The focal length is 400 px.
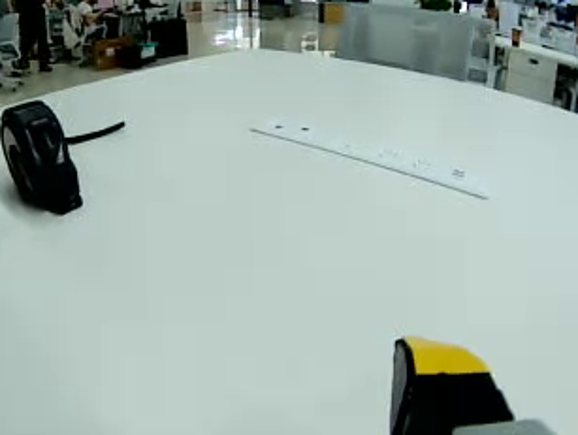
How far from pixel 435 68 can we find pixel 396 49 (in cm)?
14.2

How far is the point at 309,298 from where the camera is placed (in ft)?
0.822

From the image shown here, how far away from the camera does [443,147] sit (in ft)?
1.619

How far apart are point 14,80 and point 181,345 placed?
475.0 centimetres

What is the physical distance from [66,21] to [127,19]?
0.855 meters

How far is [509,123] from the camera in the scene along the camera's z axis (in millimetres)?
625

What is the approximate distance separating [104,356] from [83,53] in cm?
528.5

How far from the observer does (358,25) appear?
1195 mm

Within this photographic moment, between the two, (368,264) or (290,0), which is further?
(290,0)

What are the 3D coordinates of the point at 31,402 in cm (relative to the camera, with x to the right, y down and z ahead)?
(-11.8, 9.9, 15.4)

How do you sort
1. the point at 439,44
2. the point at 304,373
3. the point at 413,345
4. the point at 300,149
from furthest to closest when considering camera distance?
the point at 439,44 > the point at 300,149 > the point at 304,373 > the point at 413,345

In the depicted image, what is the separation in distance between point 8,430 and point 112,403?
54 mm

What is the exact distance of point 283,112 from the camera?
0.576m

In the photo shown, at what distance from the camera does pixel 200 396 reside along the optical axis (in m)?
0.181

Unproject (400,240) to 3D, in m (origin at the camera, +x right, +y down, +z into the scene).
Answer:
(0.090, 0.020, 0.313)

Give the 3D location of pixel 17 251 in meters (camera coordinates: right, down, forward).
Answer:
(-0.199, 0.032, 0.248)

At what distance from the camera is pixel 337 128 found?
52.4 cm

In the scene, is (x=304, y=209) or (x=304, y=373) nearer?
(x=304, y=373)

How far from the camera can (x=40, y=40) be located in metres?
4.022

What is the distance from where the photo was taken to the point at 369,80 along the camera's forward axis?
31.83 inches

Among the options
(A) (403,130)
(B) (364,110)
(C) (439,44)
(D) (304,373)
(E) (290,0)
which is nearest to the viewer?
(D) (304,373)

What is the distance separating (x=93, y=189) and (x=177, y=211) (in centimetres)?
9.4
